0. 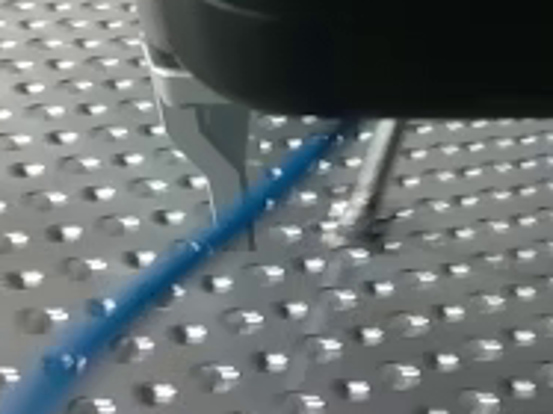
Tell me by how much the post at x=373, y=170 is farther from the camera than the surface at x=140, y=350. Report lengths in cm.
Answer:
Approximately 5.0 centimeters.
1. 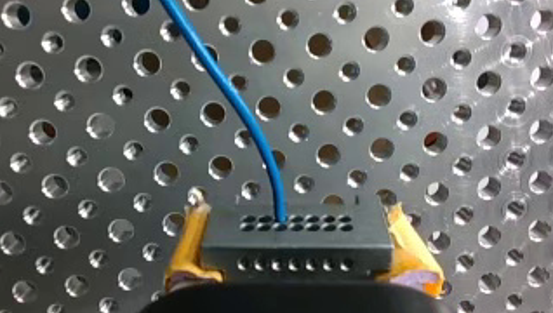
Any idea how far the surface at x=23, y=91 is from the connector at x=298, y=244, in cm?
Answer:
Approximately 12.5 centimeters.
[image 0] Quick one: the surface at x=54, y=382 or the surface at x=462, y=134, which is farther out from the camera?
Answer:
The surface at x=462, y=134.
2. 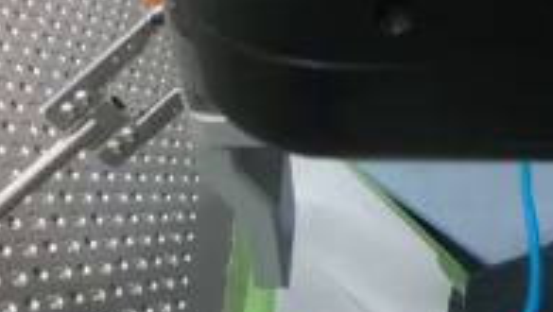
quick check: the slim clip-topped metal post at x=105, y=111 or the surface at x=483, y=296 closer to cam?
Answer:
The slim clip-topped metal post at x=105, y=111.
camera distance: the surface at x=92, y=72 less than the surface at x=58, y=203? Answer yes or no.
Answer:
Yes.
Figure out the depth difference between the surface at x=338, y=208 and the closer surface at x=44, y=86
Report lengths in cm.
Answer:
Approximately 23.6 centimeters.
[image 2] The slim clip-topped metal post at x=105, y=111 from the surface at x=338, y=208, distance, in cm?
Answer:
Approximately 46.3 centimeters.
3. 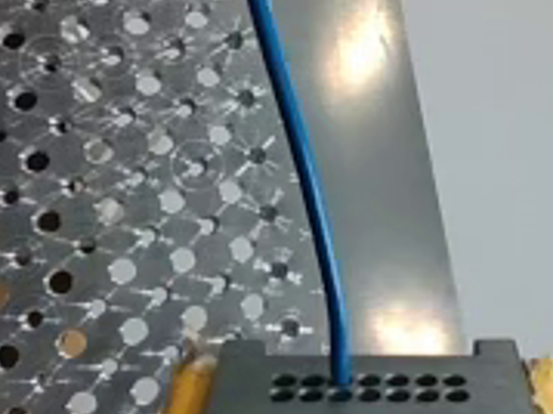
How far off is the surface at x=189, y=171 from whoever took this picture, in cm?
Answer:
Approximately 31.5 centimeters.
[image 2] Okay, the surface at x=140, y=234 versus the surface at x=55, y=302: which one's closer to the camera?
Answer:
The surface at x=55, y=302.
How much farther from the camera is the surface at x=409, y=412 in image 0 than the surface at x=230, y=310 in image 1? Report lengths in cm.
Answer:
12.6 centimeters.
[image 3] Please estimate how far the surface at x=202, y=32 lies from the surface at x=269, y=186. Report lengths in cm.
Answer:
Approximately 5.6 centimeters.
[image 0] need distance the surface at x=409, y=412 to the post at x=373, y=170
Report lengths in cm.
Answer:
Approximately 7.5 centimeters.
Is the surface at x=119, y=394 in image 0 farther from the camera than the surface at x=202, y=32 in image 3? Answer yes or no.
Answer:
No.
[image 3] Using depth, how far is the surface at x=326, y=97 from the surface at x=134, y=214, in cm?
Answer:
Approximately 7.7 centimeters.
